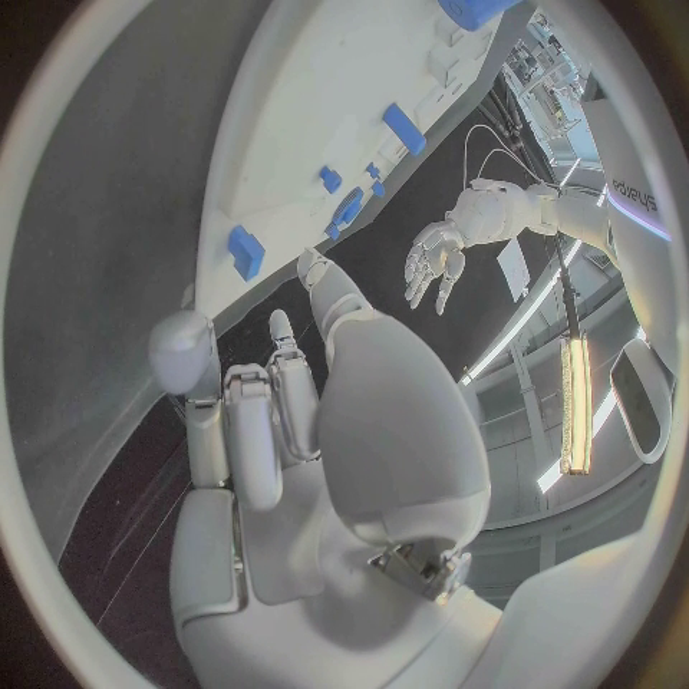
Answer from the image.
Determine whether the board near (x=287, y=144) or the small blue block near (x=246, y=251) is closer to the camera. That would be the board.
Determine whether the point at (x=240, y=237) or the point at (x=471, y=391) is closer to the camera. That would be the point at (x=240, y=237).
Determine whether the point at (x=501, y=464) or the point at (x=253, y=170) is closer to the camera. That would be the point at (x=253, y=170).
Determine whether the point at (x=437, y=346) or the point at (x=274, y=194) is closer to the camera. That would be the point at (x=274, y=194).
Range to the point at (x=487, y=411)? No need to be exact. About 2224 millimetres.
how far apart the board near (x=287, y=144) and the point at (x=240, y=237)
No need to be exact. It comes to 53 millimetres.
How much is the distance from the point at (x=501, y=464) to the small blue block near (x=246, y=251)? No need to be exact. 3385 millimetres
